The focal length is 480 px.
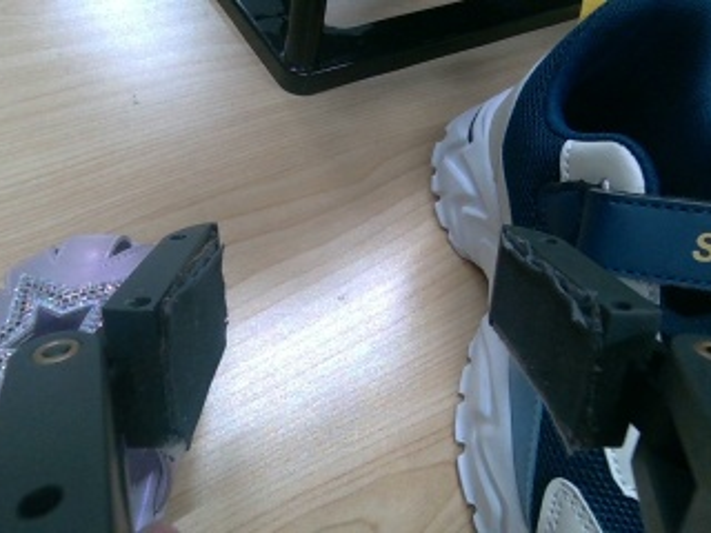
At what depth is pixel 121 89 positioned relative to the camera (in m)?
0.23

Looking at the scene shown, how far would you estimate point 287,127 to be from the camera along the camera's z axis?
236mm

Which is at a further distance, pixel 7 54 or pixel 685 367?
pixel 7 54

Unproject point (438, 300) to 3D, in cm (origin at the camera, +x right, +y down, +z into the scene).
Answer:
(3.4, 1.4, 20.4)

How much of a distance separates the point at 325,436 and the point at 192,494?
47 millimetres

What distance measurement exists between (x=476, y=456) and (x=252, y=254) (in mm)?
113

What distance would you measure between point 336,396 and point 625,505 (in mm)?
91

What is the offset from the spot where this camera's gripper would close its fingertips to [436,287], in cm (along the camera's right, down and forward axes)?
(3.1, 0.7, 9.5)

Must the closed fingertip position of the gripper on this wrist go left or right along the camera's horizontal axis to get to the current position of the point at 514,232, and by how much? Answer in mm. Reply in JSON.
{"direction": "right", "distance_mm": 30}

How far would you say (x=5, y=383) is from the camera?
2.43 inches

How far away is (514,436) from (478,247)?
0.260ft

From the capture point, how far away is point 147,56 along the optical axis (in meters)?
0.24

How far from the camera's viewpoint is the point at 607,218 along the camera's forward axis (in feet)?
0.40

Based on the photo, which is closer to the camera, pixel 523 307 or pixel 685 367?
pixel 685 367

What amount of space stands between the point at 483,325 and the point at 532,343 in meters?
0.10

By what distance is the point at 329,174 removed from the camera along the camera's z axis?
8.91 inches

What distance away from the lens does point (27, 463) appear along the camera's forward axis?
5.1 cm

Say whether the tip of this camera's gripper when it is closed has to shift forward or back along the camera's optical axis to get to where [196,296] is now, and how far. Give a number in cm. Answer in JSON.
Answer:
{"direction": "back", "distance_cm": 2.6}

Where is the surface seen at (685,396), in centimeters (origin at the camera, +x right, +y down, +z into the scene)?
(4.3, 1.7, 6.5)

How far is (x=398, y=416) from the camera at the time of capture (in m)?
0.18

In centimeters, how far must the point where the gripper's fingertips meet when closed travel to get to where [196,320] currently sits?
4.2

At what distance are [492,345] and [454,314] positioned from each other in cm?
2.8

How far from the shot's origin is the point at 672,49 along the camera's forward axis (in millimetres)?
165

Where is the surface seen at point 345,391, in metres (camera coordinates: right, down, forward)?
(-0.004, 0.046, 0.176)

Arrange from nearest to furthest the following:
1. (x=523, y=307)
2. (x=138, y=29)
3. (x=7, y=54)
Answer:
1. (x=523, y=307)
2. (x=7, y=54)
3. (x=138, y=29)

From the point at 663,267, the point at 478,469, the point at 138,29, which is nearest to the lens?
the point at 663,267

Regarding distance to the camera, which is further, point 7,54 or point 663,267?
point 7,54
